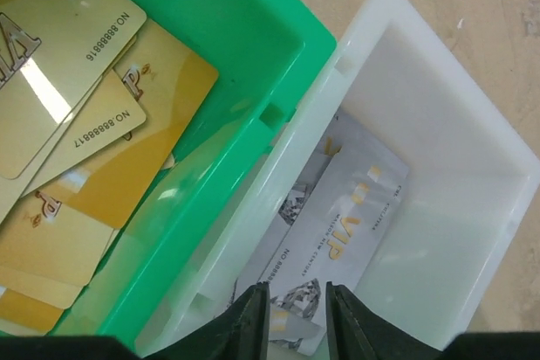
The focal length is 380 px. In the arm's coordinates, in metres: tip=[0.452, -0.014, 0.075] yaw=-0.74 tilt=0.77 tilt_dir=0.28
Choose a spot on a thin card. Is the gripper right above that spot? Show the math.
Thin card: pixel (112, 115)
Where the gripper would land: (255, 245)
Offset right in the image ≈ -0.059 m
Offset up in the image ≈ 0.062 m
Image right, in the arm's axes = (cos(yaw), sin(yaw)) = (cos(-0.74), sin(-0.74)) = (0.738, -0.674)
Image up, in the arm's axes = (-sin(yaw), cos(yaw)) = (0.674, 0.738)
Move = offset right × image right + offset up × image up = -0.059 × (0.738, -0.674) + 0.062 × (0.674, 0.738) = (-0.002, 0.086) m
Goal = tip + move = (0.452, -0.014) + (-0.002, 0.086) = (0.450, 0.072) m
Distance to move = √((-0.002)² + 0.086²) = 0.086 m
Lined up (within 0.02 m)? 0.086 ≥ 0.02, so no
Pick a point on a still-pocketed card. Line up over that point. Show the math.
Still-pocketed card: pixel (167, 74)
Where the gripper would land: (255, 245)
Offset right in the image ≈ -0.037 m
Offset up in the image ≈ 0.080 m
Image right, in the arm's axes = (cos(yaw), sin(yaw)) = (cos(-0.74), sin(-0.74)) = (0.738, -0.674)
Image up, in the arm's axes = (-sin(yaw), cos(yaw)) = (0.674, 0.738)
Move = offset right × image right + offset up × image up = -0.037 × (0.738, -0.674) + 0.080 × (0.674, 0.738) = (0.027, 0.084) m
Goal = tip + move = (0.452, -0.014) + (0.027, 0.084) = (0.479, 0.070) m
Distance to move = √(0.027² + 0.084²) = 0.088 m
Lined up before moving (within 0.02 m)? 0.088 ≥ 0.02, so no
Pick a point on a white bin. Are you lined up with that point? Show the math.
White bin: pixel (395, 79)
Where the gripper would land: (255, 245)
Offset right in the image ≈ 0.045 m
Offset up in the image ≈ 0.077 m
Image right, in the arm's axes = (cos(yaw), sin(yaw)) = (cos(-0.74), sin(-0.74)) = (0.738, -0.674)
Image up, in the arm's axes = (-sin(yaw), cos(yaw)) = (0.674, 0.738)
Move = offset right × image right + offset up × image up = 0.045 × (0.738, -0.674) + 0.077 × (0.674, 0.738) = (0.085, 0.026) m
Goal = tip + move = (0.452, -0.014) + (0.085, 0.026) = (0.537, 0.012) m
Distance to move = √(0.085² + 0.026²) = 0.089 m
Lined up (within 0.02 m)? 0.089 ≥ 0.02, so no
